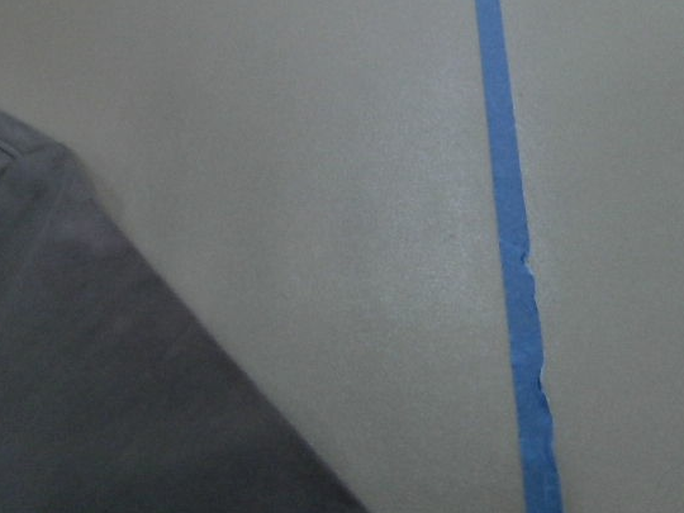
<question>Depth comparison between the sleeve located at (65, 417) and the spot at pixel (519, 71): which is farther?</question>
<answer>The spot at pixel (519, 71)</answer>
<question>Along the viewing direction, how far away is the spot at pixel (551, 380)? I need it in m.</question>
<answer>~0.180 m</answer>
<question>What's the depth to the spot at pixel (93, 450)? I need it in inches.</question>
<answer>~6.9 in</answer>
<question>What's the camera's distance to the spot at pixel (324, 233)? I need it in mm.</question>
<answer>~203 mm</answer>
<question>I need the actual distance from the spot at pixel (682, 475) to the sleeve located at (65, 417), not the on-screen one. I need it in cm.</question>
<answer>~18.1 cm</answer>
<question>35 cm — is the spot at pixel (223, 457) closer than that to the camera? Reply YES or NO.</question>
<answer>YES</answer>
